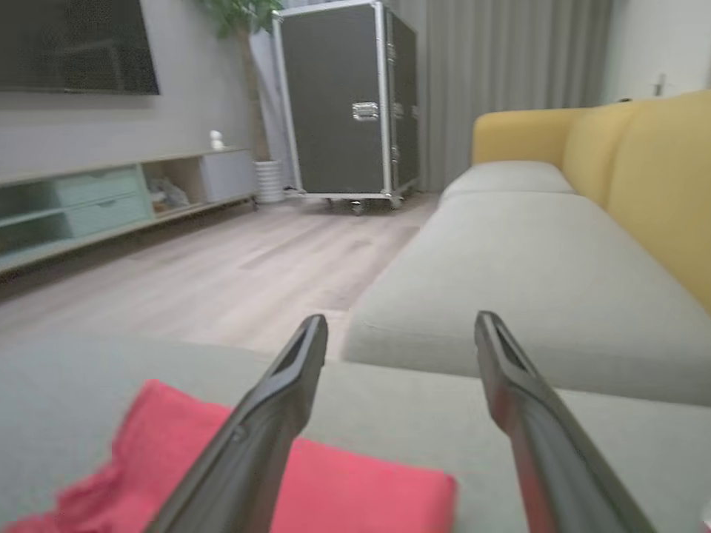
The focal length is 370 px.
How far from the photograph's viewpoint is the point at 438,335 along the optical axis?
0.505m

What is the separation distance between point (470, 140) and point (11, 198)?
3.082 metres

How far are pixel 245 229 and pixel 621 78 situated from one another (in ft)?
8.769

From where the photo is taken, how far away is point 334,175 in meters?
2.674

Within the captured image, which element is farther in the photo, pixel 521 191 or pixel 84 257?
pixel 84 257

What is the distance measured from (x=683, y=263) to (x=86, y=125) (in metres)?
2.775

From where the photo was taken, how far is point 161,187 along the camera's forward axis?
8.349 feet

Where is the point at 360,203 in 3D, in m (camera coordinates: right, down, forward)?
(0.040, -0.454, 2.727)

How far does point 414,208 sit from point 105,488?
2.746 m

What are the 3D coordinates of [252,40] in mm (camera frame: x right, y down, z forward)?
(-830, -1851, 3217)

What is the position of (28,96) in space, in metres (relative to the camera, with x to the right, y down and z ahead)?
(-1.610, -0.837, 1.971)

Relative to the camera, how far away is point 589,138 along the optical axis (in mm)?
1560

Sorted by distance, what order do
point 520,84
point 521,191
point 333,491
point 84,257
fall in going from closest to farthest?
point 333,491 → point 521,191 → point 84,257 → point 520,84

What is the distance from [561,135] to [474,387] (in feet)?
7.979

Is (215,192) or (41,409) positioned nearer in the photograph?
(41,409)

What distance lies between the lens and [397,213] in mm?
2721

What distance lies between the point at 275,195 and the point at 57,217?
5.580 feet

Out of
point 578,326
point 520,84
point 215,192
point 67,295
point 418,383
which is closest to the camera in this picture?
point 418,383

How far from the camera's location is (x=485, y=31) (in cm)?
295.6

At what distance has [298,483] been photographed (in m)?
0.211

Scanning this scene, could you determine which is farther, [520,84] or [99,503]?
[520,84]

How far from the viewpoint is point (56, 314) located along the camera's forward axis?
4.978 ft

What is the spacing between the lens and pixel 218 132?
291.7cm
